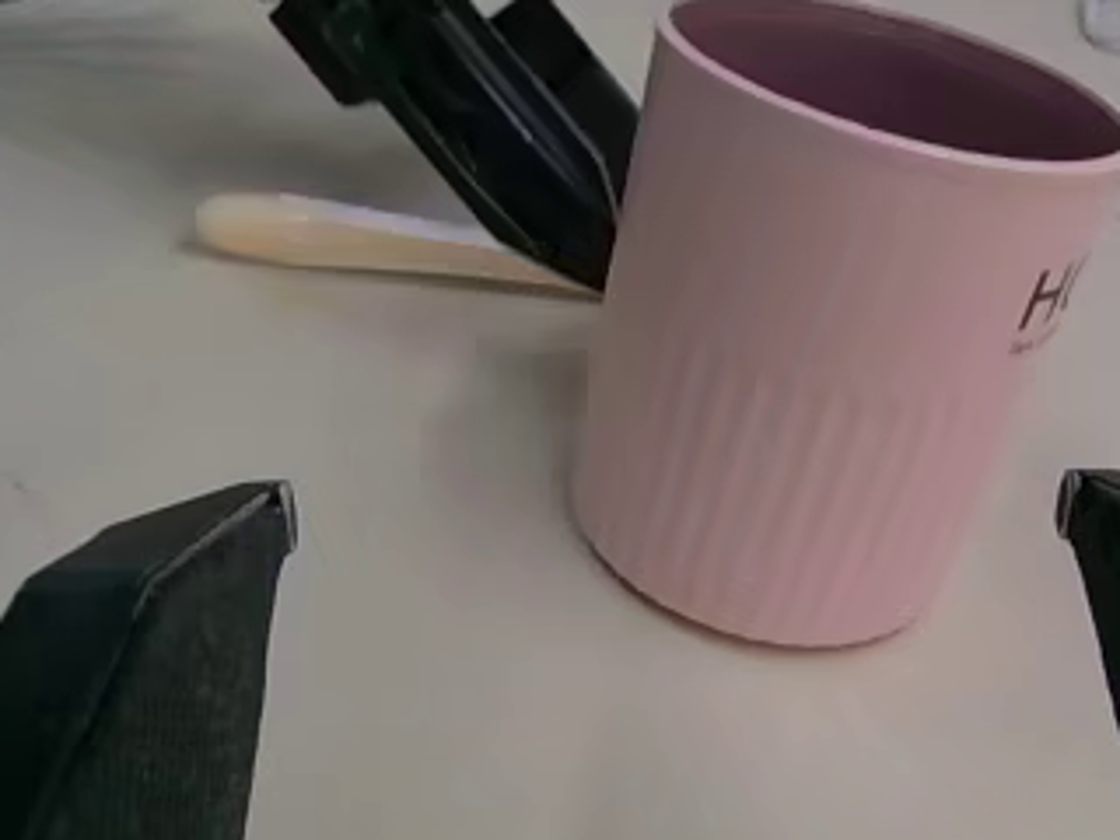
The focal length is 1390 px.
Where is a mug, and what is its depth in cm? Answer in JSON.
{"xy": [873, 197], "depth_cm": 20.0}
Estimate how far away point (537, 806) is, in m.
0.209
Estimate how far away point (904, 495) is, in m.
0.229
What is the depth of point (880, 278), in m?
0.207
